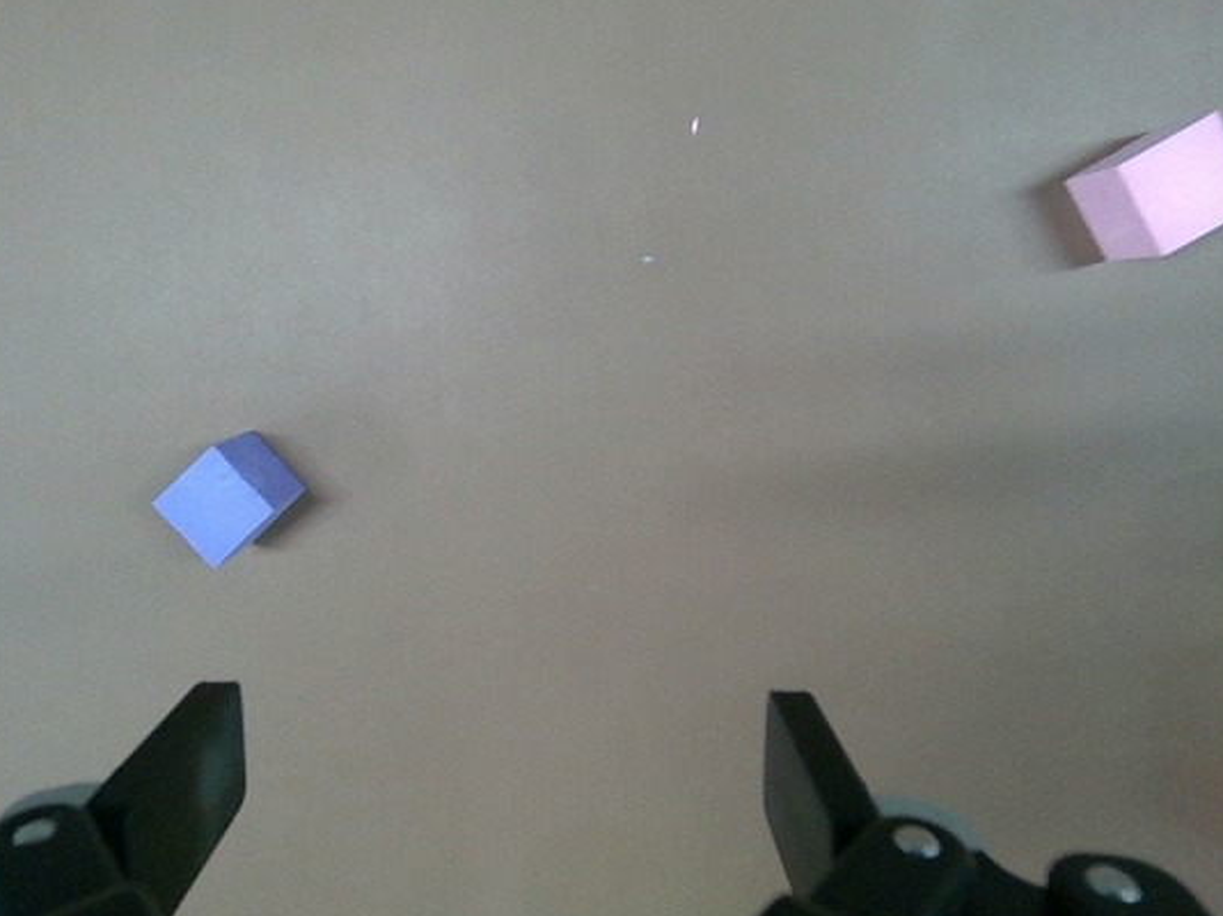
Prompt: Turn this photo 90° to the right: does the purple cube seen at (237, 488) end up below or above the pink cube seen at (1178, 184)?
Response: above

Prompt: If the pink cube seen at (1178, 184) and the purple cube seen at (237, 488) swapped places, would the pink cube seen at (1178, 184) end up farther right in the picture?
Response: no

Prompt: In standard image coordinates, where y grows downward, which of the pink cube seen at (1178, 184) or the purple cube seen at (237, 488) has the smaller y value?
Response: the pink cube

